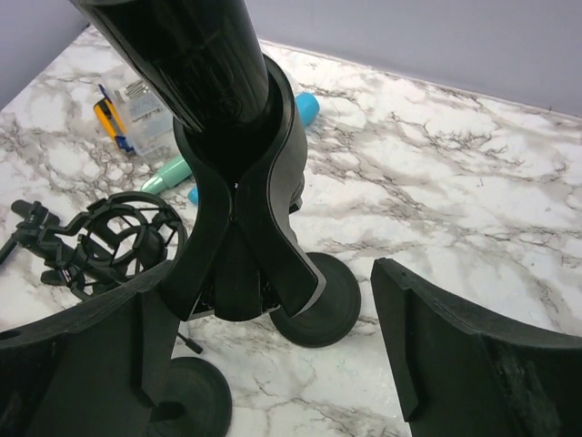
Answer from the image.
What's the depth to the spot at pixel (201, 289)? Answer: 0.119 meters
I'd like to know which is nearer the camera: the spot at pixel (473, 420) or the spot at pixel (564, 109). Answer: the spot at pixel (473, 420)
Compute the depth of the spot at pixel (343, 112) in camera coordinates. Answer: 0.563 meters
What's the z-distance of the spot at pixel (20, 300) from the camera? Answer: 0.463 meters
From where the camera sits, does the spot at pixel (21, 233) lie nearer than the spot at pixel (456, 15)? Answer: yes
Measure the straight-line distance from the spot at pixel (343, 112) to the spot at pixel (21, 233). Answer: 0.447 meters
